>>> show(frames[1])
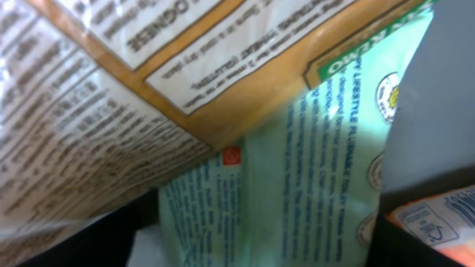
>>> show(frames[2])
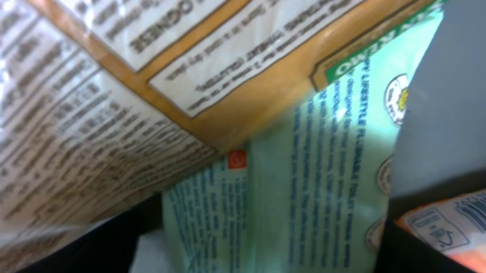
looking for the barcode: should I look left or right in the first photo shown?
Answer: right
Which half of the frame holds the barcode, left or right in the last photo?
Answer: right
